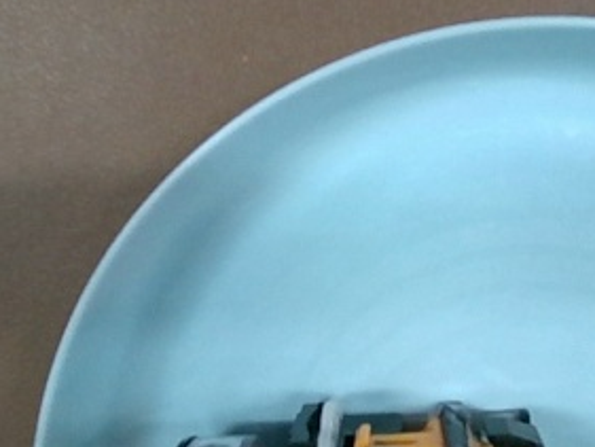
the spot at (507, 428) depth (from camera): 14.1cm
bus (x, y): not in this picture
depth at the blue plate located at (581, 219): 15.0cm
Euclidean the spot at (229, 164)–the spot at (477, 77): 4.7cm
